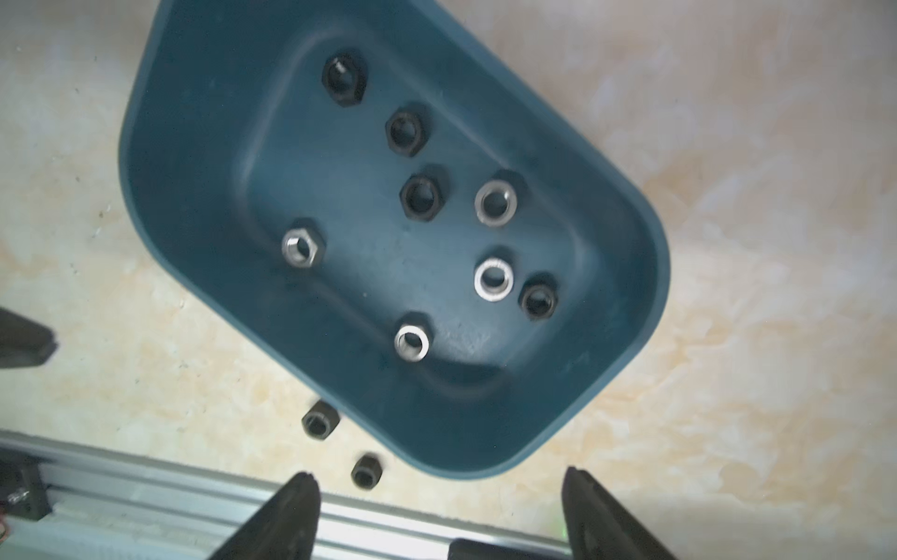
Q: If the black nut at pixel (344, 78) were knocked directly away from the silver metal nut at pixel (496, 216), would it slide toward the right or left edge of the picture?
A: Left
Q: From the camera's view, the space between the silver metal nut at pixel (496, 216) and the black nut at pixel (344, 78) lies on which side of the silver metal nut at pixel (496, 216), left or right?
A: Left
